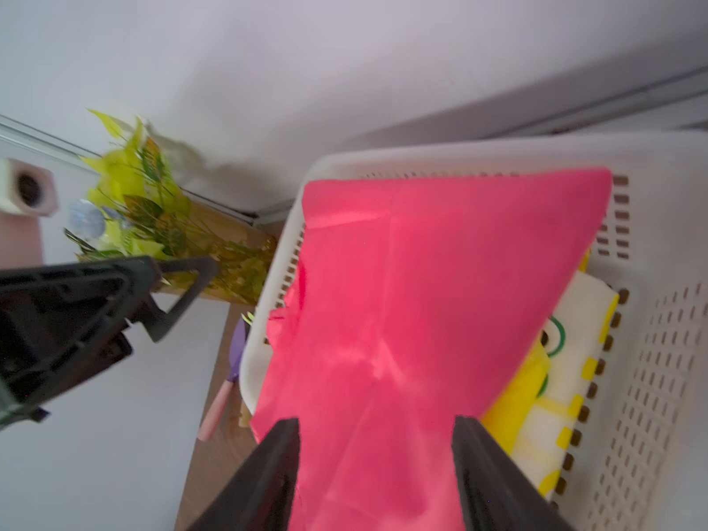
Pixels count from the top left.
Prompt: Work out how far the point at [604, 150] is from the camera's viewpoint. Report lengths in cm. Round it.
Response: 14 centimetres

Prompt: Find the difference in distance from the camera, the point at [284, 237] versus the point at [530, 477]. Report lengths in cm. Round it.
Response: 18 centimetres

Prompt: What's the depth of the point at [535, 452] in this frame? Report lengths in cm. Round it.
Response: 18 centimetres

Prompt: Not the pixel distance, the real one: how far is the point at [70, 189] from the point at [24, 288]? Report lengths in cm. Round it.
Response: 55 centimetres

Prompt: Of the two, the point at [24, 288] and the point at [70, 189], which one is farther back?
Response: the point at [70, 189]

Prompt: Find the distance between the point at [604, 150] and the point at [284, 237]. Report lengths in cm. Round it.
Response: 30 centimetres

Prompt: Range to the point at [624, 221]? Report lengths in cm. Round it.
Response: 17 centimetres

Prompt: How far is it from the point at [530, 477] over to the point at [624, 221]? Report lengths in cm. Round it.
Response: 15 centimetres

